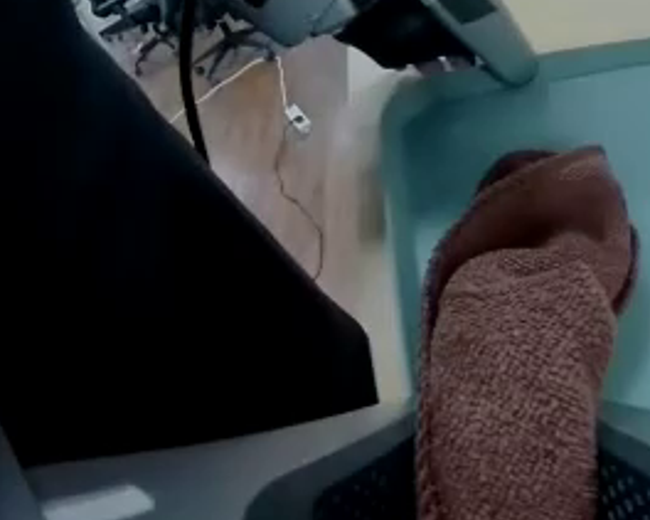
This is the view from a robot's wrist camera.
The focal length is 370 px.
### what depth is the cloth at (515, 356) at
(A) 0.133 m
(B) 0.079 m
(B) 0.079 m

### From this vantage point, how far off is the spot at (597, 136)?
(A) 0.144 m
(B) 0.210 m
(A) 0.144 m

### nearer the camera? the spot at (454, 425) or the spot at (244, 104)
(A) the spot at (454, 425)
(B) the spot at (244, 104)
(A) the spot at (454, 425)

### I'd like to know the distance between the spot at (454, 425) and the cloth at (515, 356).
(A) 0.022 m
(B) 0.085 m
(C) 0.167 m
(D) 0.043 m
(A) 0.022 m

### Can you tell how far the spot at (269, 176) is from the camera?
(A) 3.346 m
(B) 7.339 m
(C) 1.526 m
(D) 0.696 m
(C) 1.526 m

